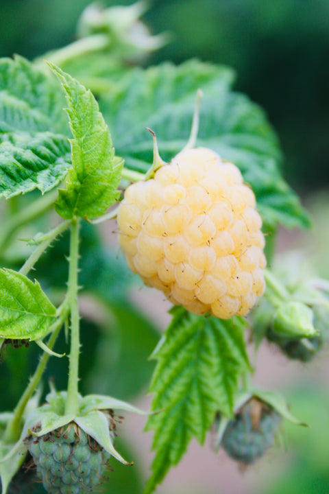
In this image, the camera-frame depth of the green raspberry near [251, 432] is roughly 13.0 centimetres.
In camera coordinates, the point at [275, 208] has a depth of 13.9 centimetres.
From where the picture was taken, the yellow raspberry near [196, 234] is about 10.6 centimetres away.
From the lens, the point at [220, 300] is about 10.7 centimetres away.
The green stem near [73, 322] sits 10.6 centimetres from the camera.
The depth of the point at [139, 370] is 17.1 centimetres.
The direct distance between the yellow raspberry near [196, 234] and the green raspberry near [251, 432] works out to 4.0 centimetres.
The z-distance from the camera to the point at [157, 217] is 10.6 centimetres.
